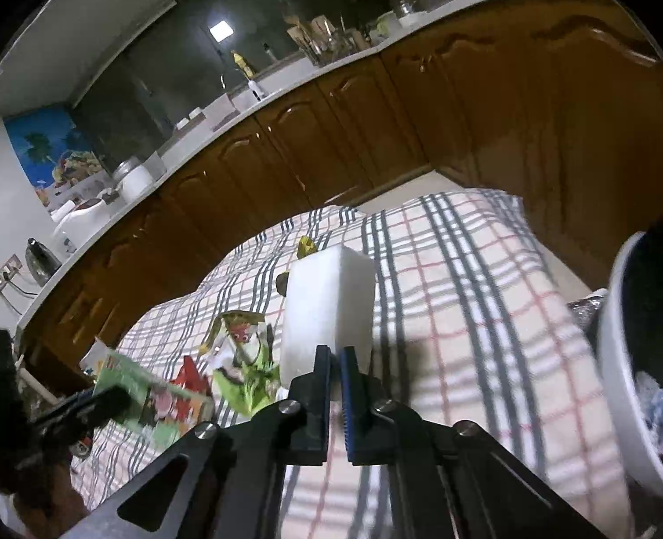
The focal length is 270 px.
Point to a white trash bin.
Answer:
(625,377)

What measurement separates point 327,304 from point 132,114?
2515 millimetres

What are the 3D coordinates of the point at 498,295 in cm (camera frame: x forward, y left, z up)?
(16.7, -12.0, -1.7)

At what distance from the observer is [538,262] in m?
0.160

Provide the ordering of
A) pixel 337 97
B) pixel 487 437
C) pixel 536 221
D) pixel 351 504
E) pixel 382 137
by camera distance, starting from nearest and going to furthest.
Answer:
pixel 487 437
pixel 351 504
pixel 536 221
pixel 337 97
pixel 382 137

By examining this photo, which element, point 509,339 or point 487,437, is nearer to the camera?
point 487,437

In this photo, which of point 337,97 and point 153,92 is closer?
point 337,97

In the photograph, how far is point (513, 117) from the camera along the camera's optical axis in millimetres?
512

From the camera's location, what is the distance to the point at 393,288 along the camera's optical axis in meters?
0.231

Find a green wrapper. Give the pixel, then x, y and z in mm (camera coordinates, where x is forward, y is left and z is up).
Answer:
(247, 368), at (204, 69, -81)

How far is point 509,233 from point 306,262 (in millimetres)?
180

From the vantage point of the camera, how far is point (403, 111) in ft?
3.952

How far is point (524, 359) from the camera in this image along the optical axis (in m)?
0.123

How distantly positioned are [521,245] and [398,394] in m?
0.154

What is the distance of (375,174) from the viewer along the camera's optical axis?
1401 millimetres

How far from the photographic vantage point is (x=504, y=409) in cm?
11.4

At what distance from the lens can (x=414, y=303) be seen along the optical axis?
8.16 inches

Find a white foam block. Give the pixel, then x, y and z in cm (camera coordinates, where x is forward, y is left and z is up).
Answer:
(326, 311), at (13.1, 0.2, -2.0)

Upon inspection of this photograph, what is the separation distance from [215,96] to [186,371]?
2.048 metres

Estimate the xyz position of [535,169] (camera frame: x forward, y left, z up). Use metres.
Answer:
(0.547, -0.555, 0.284)
